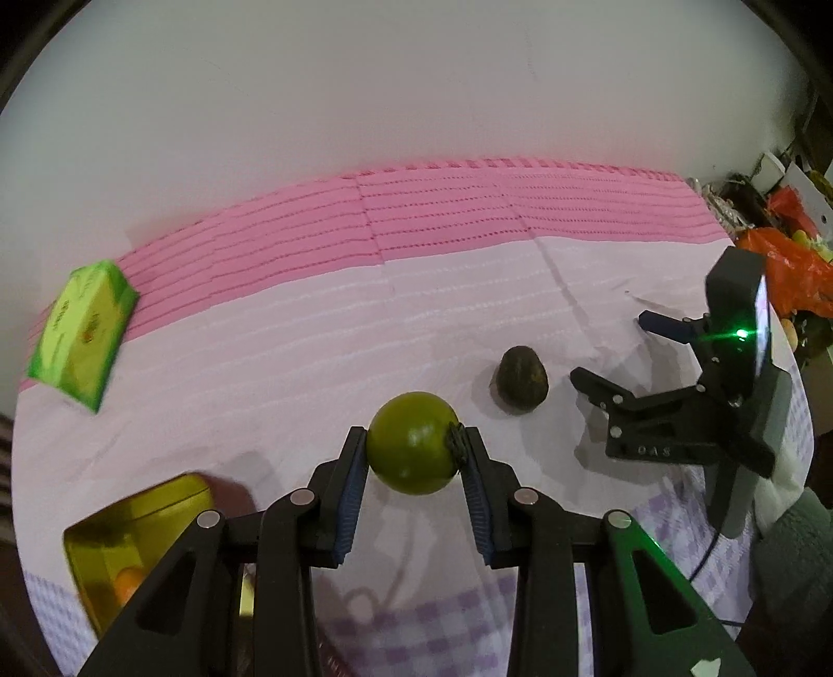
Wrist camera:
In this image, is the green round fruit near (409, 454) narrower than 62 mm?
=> yep
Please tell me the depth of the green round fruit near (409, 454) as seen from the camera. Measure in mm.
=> around 101 mm
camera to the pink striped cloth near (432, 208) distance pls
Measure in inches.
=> around 11.6 in
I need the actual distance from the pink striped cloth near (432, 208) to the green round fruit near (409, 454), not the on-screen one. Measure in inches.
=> around 10.3 in
